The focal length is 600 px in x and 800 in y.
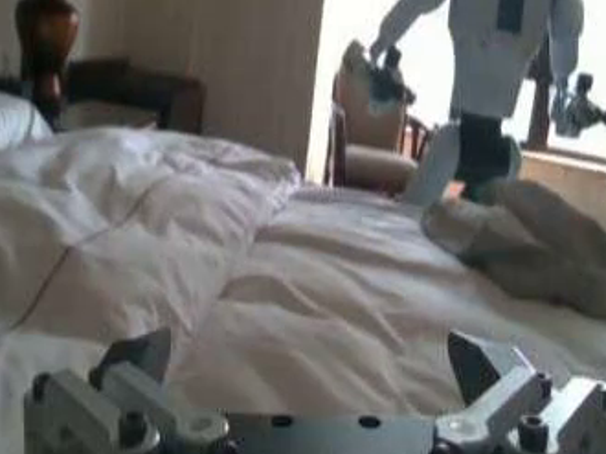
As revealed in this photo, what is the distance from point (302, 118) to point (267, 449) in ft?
10.639

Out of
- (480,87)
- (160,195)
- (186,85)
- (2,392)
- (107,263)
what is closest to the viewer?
(2,392)

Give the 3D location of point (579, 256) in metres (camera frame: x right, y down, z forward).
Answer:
(0.576, 0.042, 1.272)

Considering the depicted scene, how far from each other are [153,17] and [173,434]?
3.453m

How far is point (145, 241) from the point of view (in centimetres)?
84.0

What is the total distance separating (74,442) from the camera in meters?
0.148

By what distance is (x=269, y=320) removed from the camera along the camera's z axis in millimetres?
810

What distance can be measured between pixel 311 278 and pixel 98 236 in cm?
34.3

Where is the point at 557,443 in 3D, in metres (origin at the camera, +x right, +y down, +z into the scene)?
(0.056, 0.035, 0.136)

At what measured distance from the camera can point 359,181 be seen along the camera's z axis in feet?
10.859

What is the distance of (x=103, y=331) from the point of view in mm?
637

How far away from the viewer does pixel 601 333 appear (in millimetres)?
1015

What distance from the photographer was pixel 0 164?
97.6 centimetres

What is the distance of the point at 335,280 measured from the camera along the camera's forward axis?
1007 millimetres

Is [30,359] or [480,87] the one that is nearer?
[30,359]

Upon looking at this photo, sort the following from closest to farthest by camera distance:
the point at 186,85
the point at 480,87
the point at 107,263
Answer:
the point at 107,263 < the point at 480,87 < the point at 186,85

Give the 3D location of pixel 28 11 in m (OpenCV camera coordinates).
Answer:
(-0.934, -0.548, 1.943)

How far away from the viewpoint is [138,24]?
10.988 feet

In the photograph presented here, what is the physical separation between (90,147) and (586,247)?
1.033 meters

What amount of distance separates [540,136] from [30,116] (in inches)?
156.18

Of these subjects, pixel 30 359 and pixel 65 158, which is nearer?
pixel 30 359

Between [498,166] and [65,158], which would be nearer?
[65,158]

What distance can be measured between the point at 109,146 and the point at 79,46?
1.826m
